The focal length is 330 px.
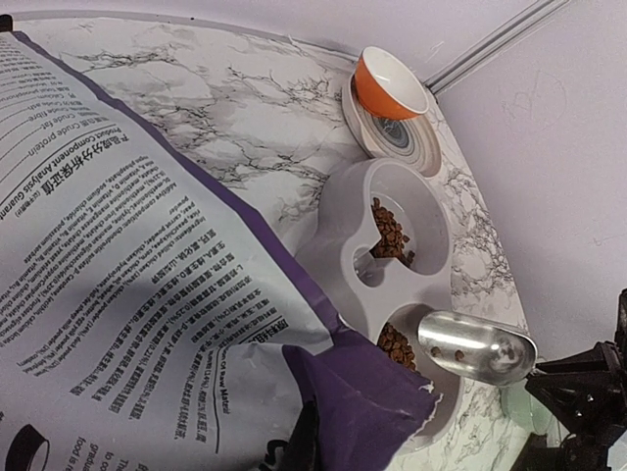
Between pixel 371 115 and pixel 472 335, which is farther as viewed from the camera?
pixel 371 115

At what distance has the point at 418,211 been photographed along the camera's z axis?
377 mm

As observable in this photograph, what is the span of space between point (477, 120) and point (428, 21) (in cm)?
25.1

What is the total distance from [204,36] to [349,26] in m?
0.245

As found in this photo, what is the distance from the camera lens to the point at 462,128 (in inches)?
25.78

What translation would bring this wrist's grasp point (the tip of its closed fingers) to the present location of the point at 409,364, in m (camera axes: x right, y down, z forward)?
(0.089, 0.070, 0.218)

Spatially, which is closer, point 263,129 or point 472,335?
point 472,335

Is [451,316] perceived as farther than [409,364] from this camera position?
No

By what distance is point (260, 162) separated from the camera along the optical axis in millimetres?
302

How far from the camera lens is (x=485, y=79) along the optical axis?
0.592 m

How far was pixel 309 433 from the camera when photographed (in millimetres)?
72

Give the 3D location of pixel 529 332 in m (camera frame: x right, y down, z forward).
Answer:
(0.443, 0.189, 0.585)

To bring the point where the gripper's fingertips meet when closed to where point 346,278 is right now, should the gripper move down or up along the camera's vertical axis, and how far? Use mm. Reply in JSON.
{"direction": "up", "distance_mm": 26}

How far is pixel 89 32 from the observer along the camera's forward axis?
0.754ft

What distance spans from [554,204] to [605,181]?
117 millimetres

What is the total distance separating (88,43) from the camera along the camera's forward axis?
227 mm

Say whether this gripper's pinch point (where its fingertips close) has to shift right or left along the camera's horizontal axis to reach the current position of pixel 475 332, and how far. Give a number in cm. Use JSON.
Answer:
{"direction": "right", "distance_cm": 13.2}

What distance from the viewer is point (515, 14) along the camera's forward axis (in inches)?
18.64

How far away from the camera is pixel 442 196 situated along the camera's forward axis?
482 mm

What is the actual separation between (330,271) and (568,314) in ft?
1.859

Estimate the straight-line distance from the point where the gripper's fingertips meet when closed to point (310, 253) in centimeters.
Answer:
19.2

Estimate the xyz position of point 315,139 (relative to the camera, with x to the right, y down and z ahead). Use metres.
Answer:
(-0.004, -0.114, 0.358)

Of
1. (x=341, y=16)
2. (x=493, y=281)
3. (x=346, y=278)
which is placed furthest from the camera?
(x=493, y=281)

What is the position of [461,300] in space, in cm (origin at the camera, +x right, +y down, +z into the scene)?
(19.5, 8.0, 42.1)

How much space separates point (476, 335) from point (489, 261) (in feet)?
1.004

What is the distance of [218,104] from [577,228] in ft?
2.070

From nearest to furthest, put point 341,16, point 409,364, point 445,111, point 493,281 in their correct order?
1. point 409,364
2. point 341,16
3. point 493,281
4. point 445,111
